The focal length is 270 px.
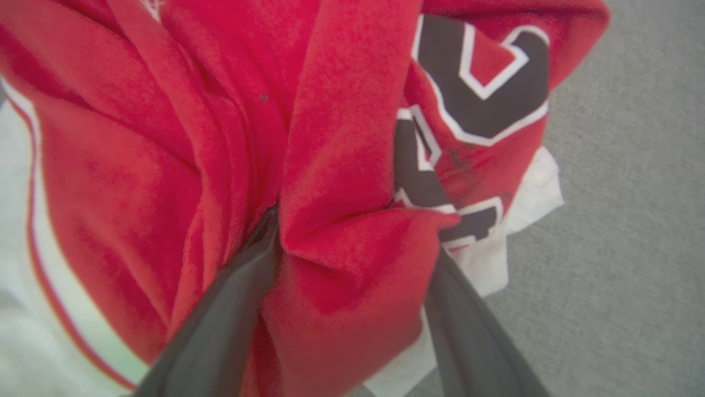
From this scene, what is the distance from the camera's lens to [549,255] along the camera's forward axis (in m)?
0.102

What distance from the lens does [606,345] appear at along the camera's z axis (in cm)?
10.3

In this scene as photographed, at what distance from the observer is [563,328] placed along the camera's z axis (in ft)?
0.336

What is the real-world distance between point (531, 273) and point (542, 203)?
0.027m

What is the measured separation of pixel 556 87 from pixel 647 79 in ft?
0.150

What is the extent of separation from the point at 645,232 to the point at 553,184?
0.153 ft

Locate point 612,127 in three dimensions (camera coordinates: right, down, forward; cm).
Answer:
(10.6, -2.5, 10.4)

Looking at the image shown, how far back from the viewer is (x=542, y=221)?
0.102m

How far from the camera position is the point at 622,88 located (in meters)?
0.105

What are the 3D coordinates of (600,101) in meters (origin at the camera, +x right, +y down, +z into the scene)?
(0.101, -0.036, 0.104)

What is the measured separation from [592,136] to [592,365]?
9.3 centimetres

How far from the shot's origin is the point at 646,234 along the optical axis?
0.104m

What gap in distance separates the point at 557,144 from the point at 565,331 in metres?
0.074

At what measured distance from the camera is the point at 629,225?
0.104 metres

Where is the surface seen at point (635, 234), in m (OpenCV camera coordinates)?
(0.116, 0.018, 0.104)

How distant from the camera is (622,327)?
0.103 m

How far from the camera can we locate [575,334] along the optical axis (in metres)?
0.103

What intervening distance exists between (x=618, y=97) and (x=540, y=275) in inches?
3.14
